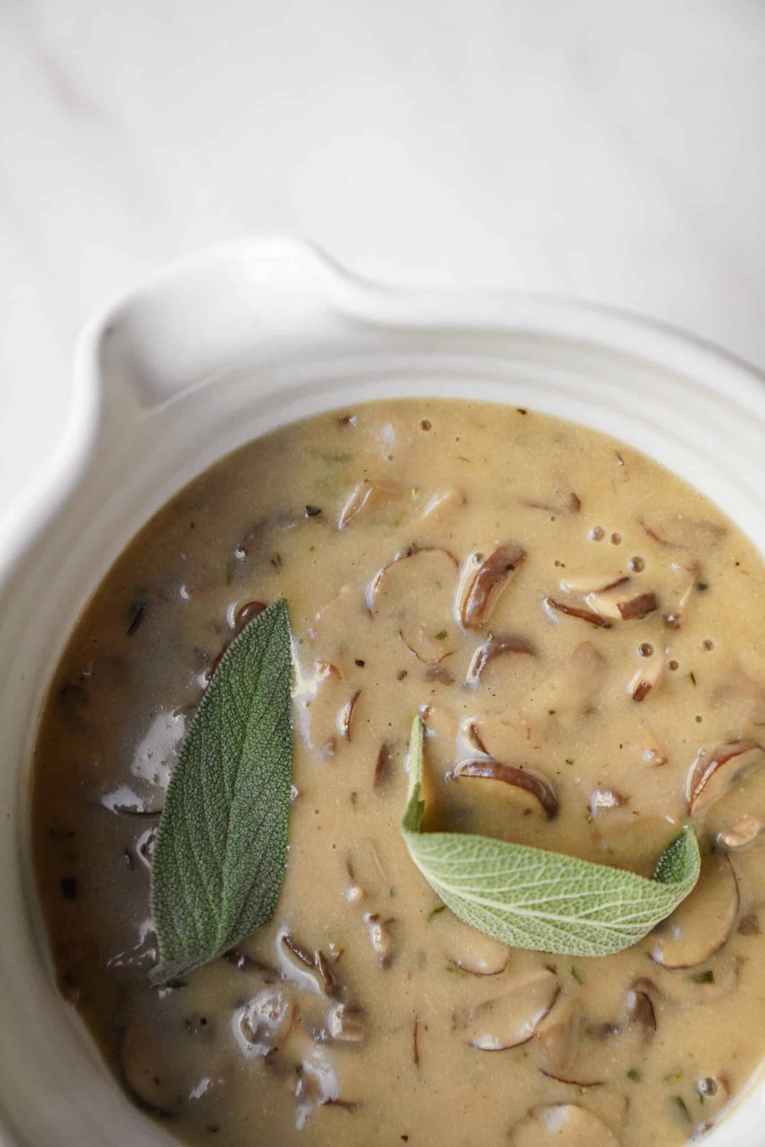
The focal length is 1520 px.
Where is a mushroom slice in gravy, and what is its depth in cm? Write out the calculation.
Pixel: (698, 919)
Edge pixels: (667, 967), (732, 866)
Size in the image = sqrt((732 - 667)^2 + (967 - 866)^2) = 120 px
Real size: about 2.3 cm
Distance from the camera = focal length * real size / size in the image = 1520 * 2.3 / 120 = 29.1 cm
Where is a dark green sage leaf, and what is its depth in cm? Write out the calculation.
Pixel: (230, 804)
Edge pixels: (192, 969), (278, 601)
Size in the image = sqrt((278 - 192)^2 + (969 - 601)^2) = 378 px
Real size: about 6.9 cm
Distance from the camera = focal length * real size / size in the image = 1520 * 6.9 / 378 = 27.7 cm
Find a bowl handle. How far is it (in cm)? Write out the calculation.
Pixel: (211, 320)
Edge pixels: (78, 373), (342, 269)
Size in the image = sqrt((342 - 78)^2 + (373 - 269)^2) = 284 px
Real size: about 4.9 cm
Distance from the camera = focal length * real size / size in the image = 1520 * 4.9 / 284 = 26.2 cm
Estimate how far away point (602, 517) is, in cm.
28.5
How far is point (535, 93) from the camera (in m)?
0.314
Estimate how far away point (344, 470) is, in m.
0.286
